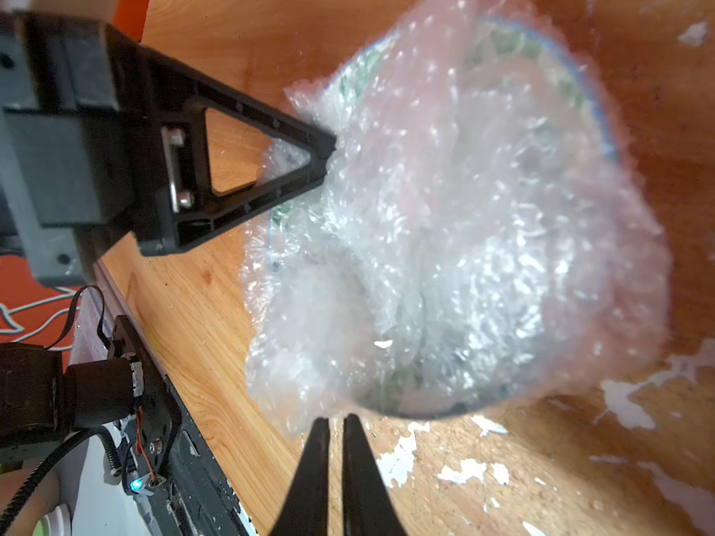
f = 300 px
Q: How far away is the bowl at (516, 43) from the hand's fingertips? No need to be exact.
A: 11 cm
Q: Estimate the sideways and vertical offset of the bubble wrap at (452, 233) from the gripper's line of sight. No need to be exact.
A: right by 3 cm, up by 6 cm
Q: camera to the bubble wrap at (452, 233) distance pls
No need to be exact.
A: 8 cm
